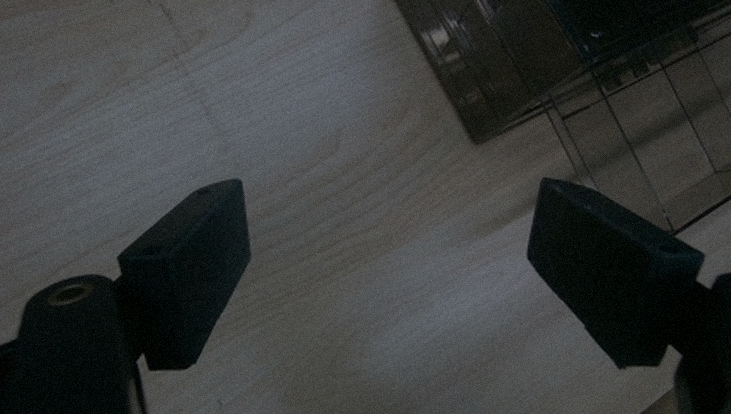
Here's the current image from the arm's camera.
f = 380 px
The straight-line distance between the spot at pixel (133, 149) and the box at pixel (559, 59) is 24cm.
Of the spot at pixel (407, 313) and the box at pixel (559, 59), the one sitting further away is the spot at pixel (407, 313).
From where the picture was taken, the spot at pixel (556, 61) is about 17cm away.
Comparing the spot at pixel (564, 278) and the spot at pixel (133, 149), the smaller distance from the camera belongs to the spot at pixel (564, 278).
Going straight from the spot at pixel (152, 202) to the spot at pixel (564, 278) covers 22cm.
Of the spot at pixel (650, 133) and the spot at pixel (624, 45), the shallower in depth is the spot at pixel (624, 45).
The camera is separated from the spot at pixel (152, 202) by 22cm.
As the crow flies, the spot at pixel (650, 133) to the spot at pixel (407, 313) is 23cm.
